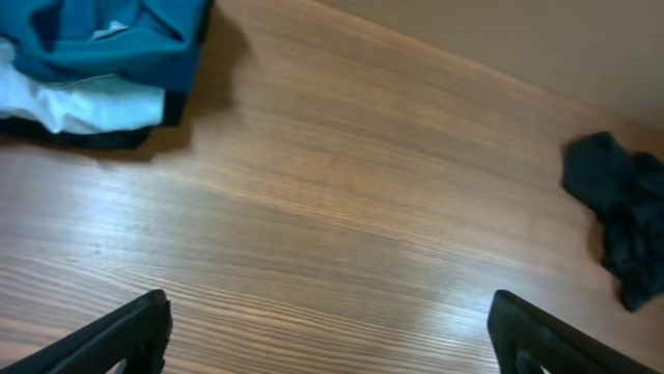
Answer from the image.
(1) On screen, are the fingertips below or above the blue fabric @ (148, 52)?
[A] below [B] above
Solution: A
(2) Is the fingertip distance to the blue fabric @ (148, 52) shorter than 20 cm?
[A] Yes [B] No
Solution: B
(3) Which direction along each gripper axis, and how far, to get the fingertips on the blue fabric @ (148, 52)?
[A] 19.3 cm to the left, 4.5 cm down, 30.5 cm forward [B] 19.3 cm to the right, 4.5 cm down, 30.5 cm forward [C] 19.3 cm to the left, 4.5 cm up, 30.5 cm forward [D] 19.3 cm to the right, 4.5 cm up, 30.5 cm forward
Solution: C
